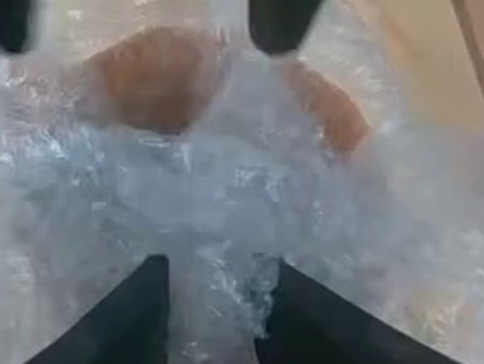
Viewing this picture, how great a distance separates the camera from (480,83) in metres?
0.29

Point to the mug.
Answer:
(158,78)

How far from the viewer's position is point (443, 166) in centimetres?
24.8

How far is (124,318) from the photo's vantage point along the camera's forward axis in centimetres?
7.2

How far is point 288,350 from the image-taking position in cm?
8.5

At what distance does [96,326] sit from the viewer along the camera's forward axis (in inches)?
2.72

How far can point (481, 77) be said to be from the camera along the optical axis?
29.3 centimetres

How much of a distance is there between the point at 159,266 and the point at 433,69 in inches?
9.17

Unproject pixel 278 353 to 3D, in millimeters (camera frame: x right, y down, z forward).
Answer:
(6, 29, 89)

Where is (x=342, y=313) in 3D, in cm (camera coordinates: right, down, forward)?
(1.4, 1.9, 7.9)

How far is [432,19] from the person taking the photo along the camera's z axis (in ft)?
0.99

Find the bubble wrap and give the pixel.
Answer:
(214, 279)

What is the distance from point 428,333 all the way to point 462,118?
119 millimetres

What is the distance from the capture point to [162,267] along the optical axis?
9.6 centimetres
